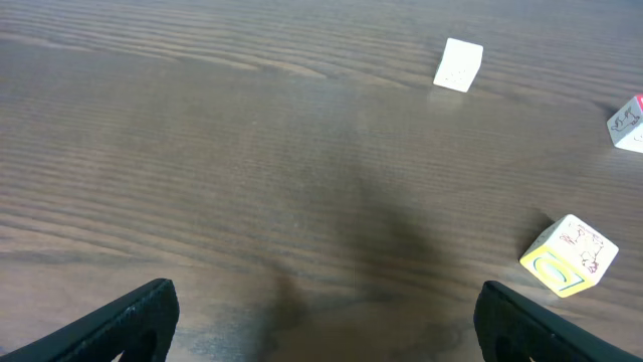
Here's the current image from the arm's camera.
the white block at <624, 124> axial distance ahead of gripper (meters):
0.18
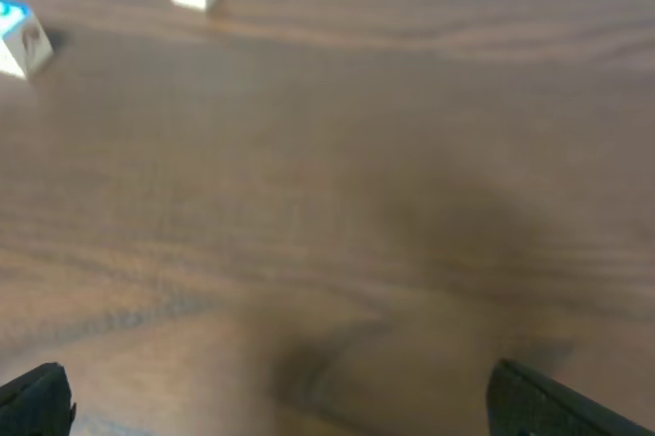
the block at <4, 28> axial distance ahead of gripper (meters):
0.21
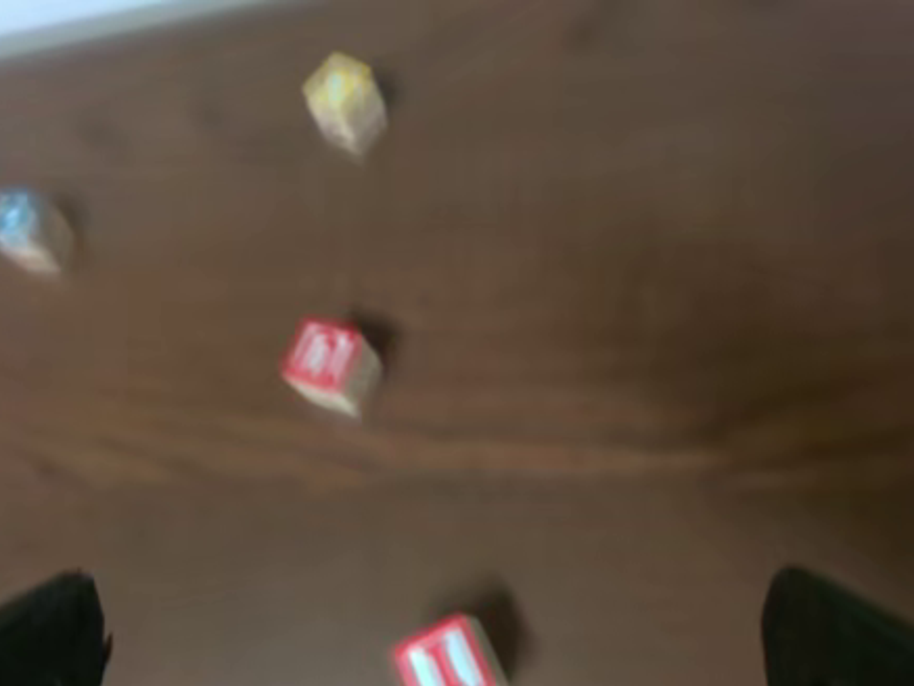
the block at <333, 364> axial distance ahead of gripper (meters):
0.21
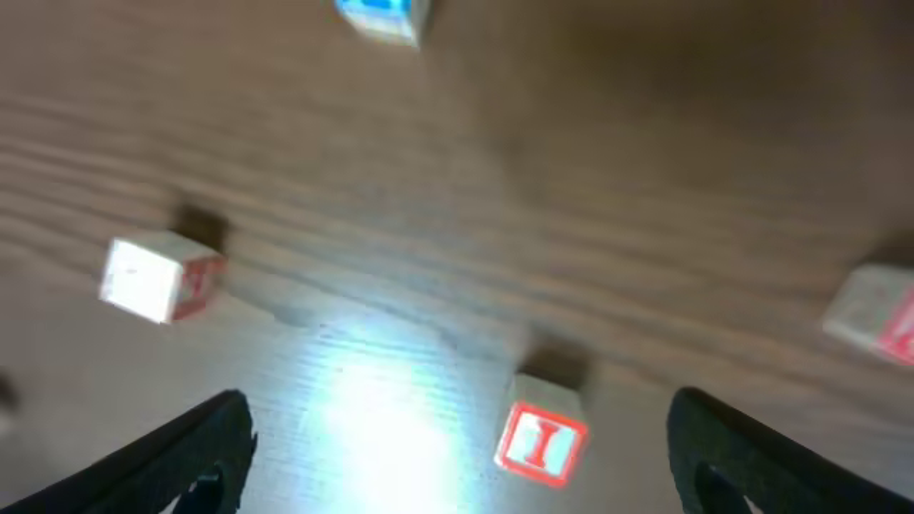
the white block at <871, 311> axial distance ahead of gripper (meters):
0.08
